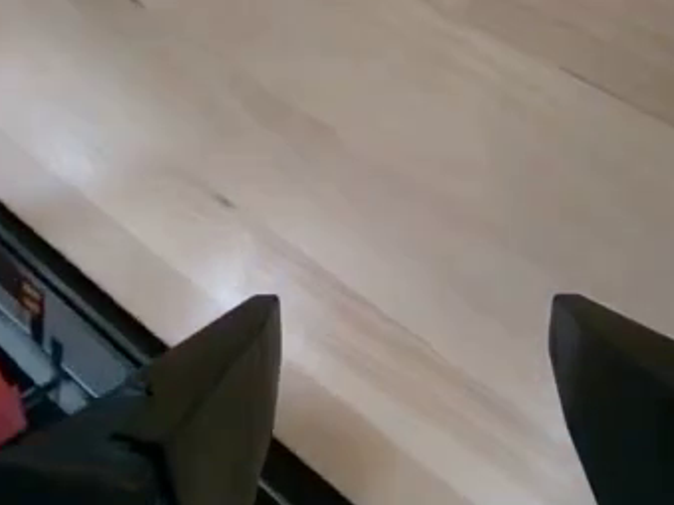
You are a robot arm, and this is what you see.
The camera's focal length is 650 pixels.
<question>camera to the point at (239, 267) distance pls</question>
<answer>Around 0.249 m.</answer>
<question>Between the point at (16, 241) and the point at (183, 120), what's closest to the camera?</question>
<answer>The point at (183, 120).</answer>
<question>Tell me the distance from the viewpoint to the point at (122, 205).</question>
<answer>Around 0.278 m.</answer>
<question>what's the gap in depth from the point at (162, 370) to the point at (398, 166)</question>
<answer>Around 0.113 m.</answer>
<question>how far away is the point at (183, 120) from the point at (398, 166)</question>
<answer>Around 0.089 m.</answer>
<question>Range to the point at (362, 297)?</question>
<answer>Around 0.220 m.</answer>
